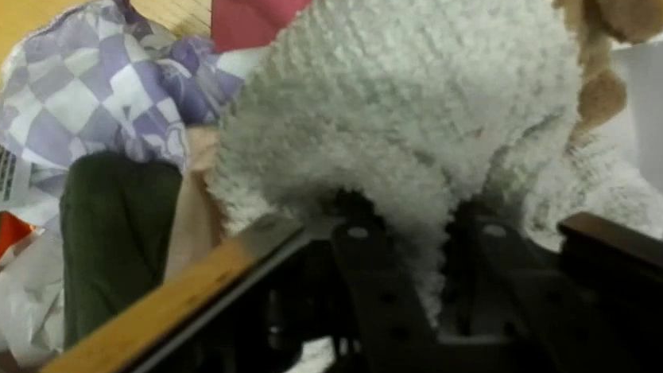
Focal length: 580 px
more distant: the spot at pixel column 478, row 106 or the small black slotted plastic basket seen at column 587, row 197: Not in view
